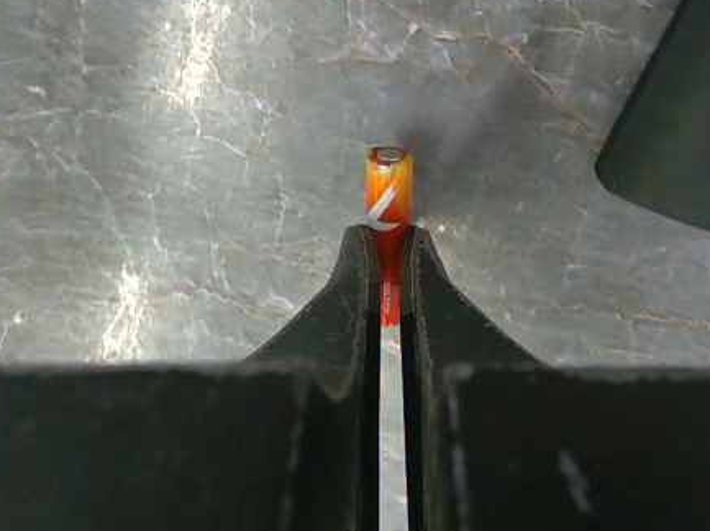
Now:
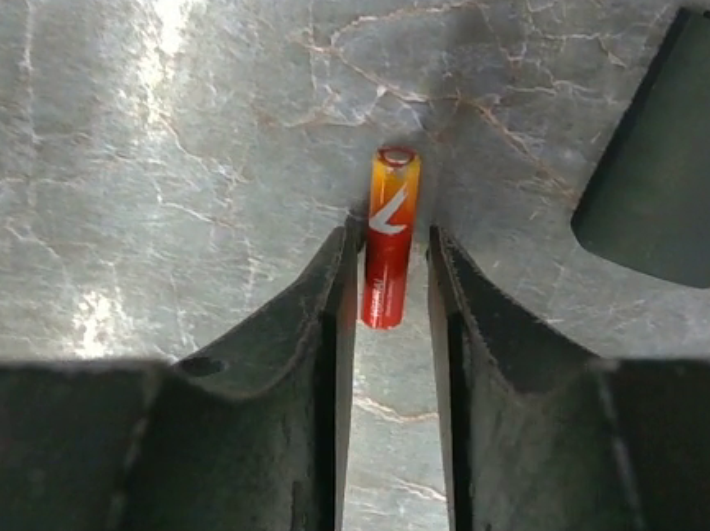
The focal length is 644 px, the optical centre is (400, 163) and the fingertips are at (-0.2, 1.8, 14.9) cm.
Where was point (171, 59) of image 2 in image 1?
out of view
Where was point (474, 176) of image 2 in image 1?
[500, 116]
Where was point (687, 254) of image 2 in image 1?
out of view
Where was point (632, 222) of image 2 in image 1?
[655, 167]
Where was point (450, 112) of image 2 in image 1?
[479, 50]
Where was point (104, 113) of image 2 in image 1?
[149, 46]
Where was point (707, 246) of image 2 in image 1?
out of view
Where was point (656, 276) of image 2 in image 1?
[679, 222]
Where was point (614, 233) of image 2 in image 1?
[637, 178]
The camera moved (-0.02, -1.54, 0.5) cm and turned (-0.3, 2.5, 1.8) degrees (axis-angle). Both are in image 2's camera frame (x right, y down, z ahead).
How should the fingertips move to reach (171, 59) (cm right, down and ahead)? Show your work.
In image 1: out of view, so can't triangulate
Depth by eye: about 13.7 cm
Right of the camera = (x - centre x) * depth / focal length = (171 - 400) * 13.7 / 644 = -4.9 cm
Down from the camera = (y - centre y) * depth / focal length = (59 - 163) * 13.7 / 644 = -2.2 cm
Offset = (right, down, depth) - fingertips = (-4.9, -2.2, 13.7) - (-0.2, 1.8, 14.9) = (-4.7, -4.0, -1.2) cm
Is that point where the fingertips would close? no
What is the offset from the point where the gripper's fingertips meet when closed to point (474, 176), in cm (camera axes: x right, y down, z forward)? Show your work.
In image 1: (500, 116)
Lens distortion: small
With the camera's turn undone = (500, 116) rotated by (0.3, -2.5, -1.8) degrees = (470, 110)
Shift in y = 110 - 176 = -66 px
Pixels from centre = 110 - 163 = -53 px
Depth = (focal length * move down - pixels from centre * move ahead) / shift = (644 * (-1.54) - (-53) * 0.5) / (-66) = (-991.76 - (-26.5)) / (-66) = -965.26 / (-66) = 14.6 cm
Right of the camera = (x - centre x) * depth / focal length = (474 - 400) * 14.6 / 644 = 1.7 cm
Down from the camera = (y - centre y) * depth / focal length = (176 - 163) * 14.6 / 644 = 0.3 cm
Offset = (right, down, depth) - fingertips = (1.7, 0.3, 14.6) - (-0.2, 1.8, 14.9) = (1.9, -1.5, -0.3) cm
Is that point where the fingertips would close? maybe
